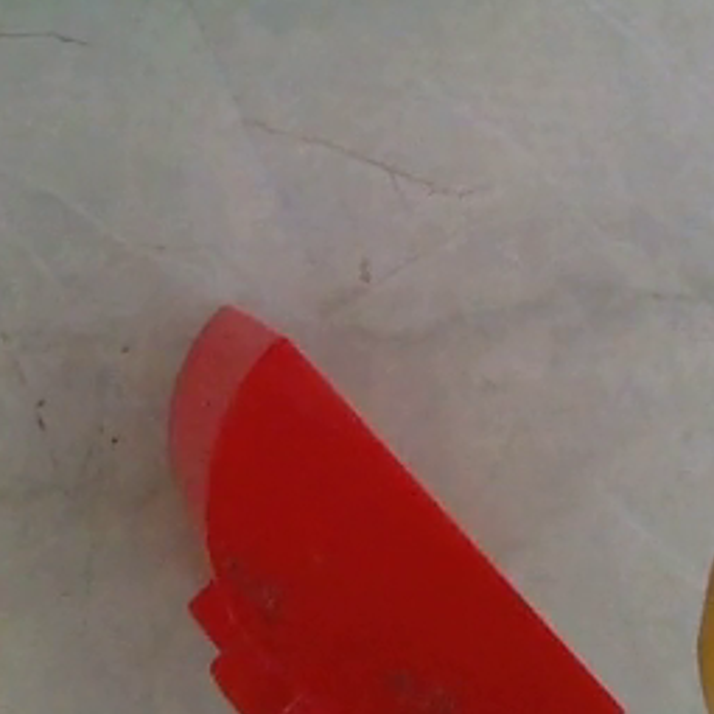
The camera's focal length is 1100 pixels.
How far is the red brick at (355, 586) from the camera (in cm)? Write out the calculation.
True size ≈ 2.6 cm
Edges: (228, 701), (443, 509)
Size in pixels = √((443 - 228)² + (701 - 509)²) = 288 px
Depth = focal length × true size / size in pixels = 1100 × 2.6 / 288 = 9.9 cm
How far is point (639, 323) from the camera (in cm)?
13.4
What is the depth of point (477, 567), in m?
0.10
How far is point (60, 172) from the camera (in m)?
0.12
